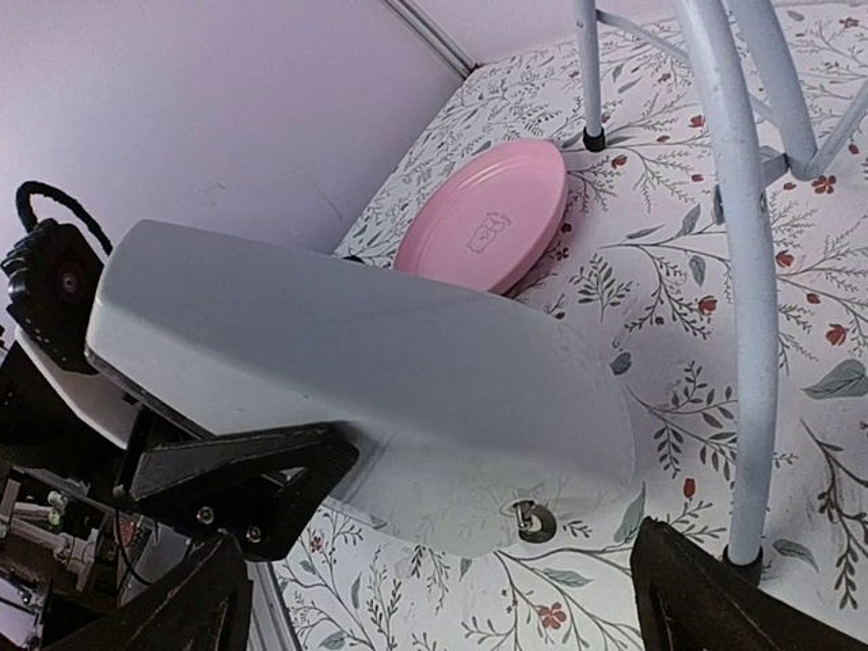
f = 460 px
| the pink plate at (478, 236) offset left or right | 39 millimetres to the right. |
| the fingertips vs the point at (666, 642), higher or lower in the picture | Higher. |
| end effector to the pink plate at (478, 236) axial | 353 millimetres. |
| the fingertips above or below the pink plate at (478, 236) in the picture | Below. |
